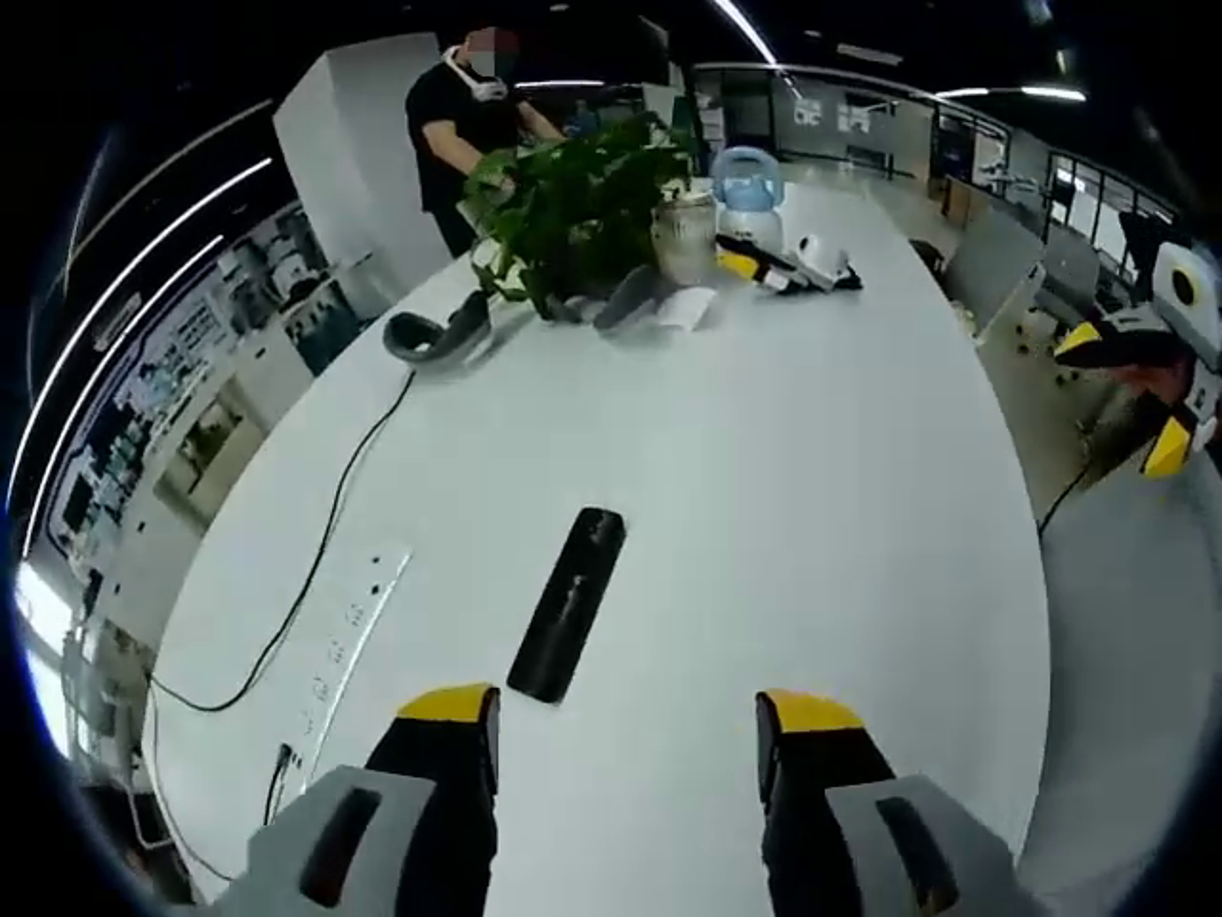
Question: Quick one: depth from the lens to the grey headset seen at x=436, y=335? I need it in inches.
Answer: 20.6 inches

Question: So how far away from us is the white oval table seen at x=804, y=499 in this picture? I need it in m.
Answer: 0.302 meters

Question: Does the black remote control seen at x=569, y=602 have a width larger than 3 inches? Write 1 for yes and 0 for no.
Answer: 0

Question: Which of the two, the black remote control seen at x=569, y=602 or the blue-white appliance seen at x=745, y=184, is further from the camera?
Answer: The blue-white appliance

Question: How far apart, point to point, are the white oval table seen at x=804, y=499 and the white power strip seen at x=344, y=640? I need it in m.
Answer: 0.427 meters

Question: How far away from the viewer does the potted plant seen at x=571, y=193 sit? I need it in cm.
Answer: 40.2 centimeters

